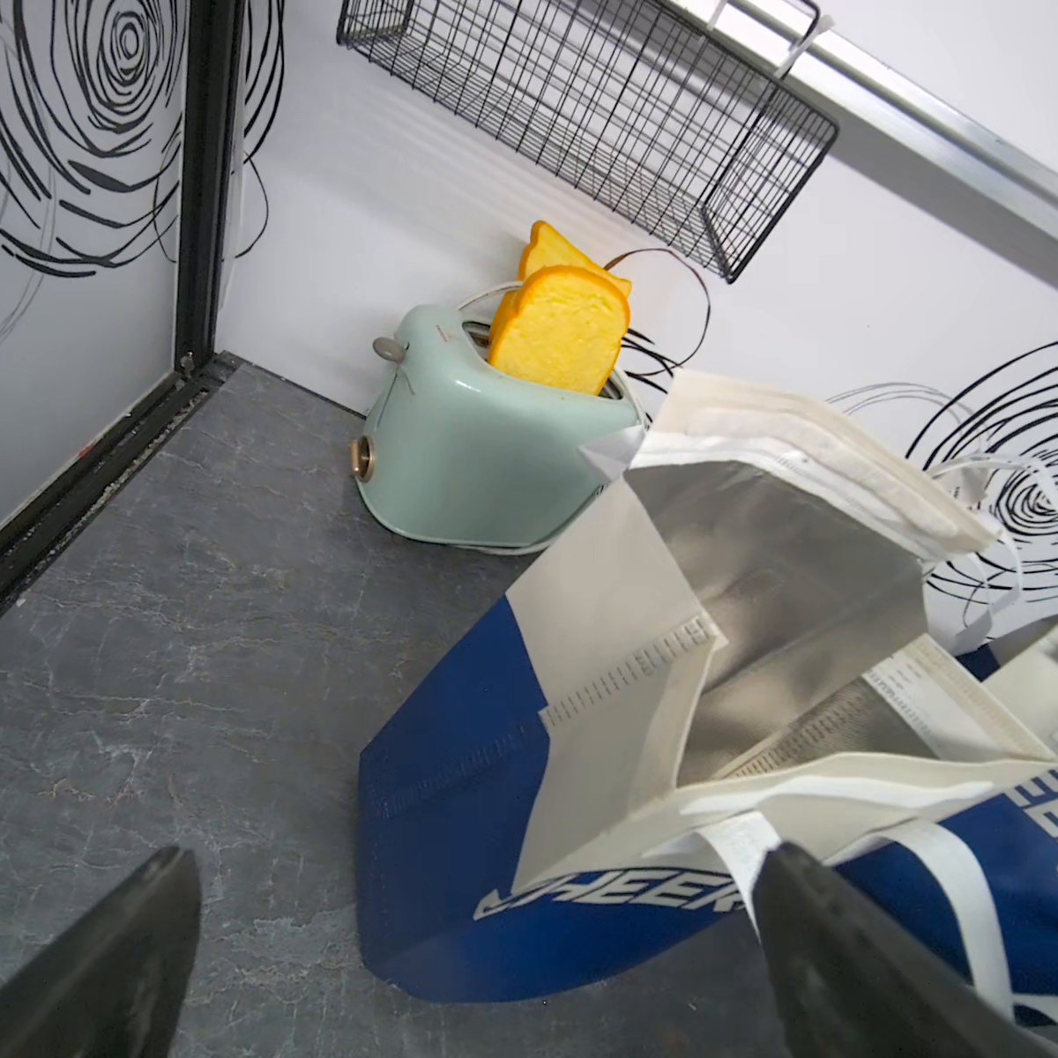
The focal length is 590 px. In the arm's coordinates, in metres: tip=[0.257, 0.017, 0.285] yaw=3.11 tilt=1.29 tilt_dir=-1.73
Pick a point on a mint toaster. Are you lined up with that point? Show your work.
Mint toaster: pixel (485, 460)
Where the gripper would land if lowered straight down: below the image
Error right in the image ~ 0.087 m
Error up in the image ~ 0.351 m
Image right, in the arm's axes = (cos(yaw), sin(yaw)) = (cos(3.11), sin(3.11)) = (-1.000, 0.032)
Image up, in the arm's axes = (-sin(yaw), cos(yaw)) = (-0.032, -1.000)
Move = error right * image right + error up * image up = 0.087 * (-1.000, 0.032) + 0.351 * (-0.032, -1.000) = (-0.098, -0.348) m
New position = tip + move = (0.257, 0.017) + (-0.098, -0.348) = (0.159, -0.331) m
Distance to move = sqrt((-0.098)**2 + (-0.348)**2) = 0.362 m
Lined up (within 0.02 m)? 0.362 >= 0.02, so no
